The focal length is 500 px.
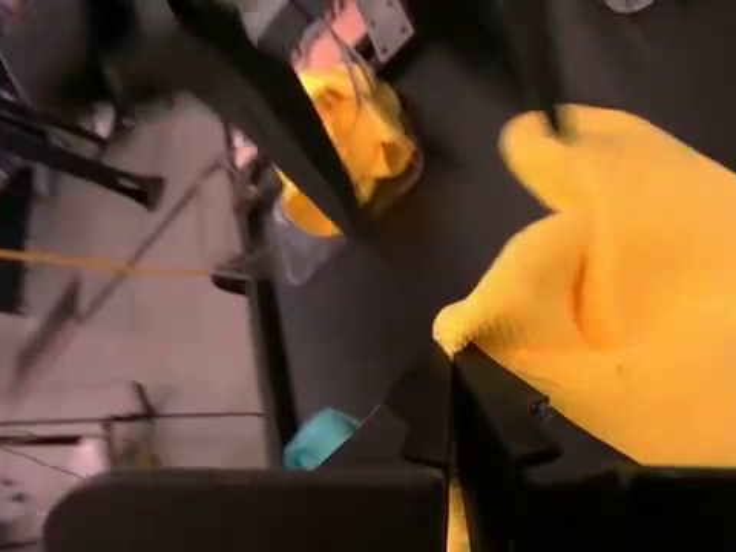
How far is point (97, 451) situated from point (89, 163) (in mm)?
1635

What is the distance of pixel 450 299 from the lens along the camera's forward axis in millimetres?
430

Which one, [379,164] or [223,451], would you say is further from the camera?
[223,451]

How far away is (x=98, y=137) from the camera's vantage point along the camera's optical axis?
13.541 ft

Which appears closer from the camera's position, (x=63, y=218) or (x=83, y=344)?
(x=83, y=344)

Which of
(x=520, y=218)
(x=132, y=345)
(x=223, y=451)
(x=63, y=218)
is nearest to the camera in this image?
(x=520, y=218)

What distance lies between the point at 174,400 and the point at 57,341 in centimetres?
206.1

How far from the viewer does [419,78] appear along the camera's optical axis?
52.8 centimetres

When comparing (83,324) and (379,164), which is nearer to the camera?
(379,164)

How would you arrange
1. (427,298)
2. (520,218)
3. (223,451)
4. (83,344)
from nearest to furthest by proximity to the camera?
(520,218) < (427,298) < (223,451) < (83,344)

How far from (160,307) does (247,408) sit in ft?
3.601

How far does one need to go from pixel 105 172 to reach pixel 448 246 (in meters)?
3.196

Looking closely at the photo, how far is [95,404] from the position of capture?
3.141m

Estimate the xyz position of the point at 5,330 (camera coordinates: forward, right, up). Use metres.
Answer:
(4.762, -3.285, -0.499)

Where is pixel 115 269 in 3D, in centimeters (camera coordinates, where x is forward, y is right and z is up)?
(346.0, -167.7, 4.4)

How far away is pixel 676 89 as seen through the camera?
1.083 ft

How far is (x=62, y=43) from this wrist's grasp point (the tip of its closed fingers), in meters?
0.139

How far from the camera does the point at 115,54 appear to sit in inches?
5.71

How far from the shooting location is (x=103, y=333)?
334.4 centimetres

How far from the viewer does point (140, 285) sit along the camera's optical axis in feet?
10.222

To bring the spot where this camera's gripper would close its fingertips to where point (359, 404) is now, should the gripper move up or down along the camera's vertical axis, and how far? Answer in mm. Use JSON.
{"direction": "down", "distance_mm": 103}

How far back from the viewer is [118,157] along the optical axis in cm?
396.4

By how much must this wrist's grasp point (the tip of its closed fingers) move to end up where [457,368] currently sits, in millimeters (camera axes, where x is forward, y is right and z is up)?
(-21, -3, 4)

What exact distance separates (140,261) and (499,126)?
316.1 centimetres

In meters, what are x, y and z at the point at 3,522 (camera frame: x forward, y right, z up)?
(2.933, -2.038, -1.387)

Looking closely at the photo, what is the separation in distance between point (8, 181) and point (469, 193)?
235.21 inches

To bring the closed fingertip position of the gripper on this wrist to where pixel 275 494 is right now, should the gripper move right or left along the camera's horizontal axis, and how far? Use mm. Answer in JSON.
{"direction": "left", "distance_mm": 26}
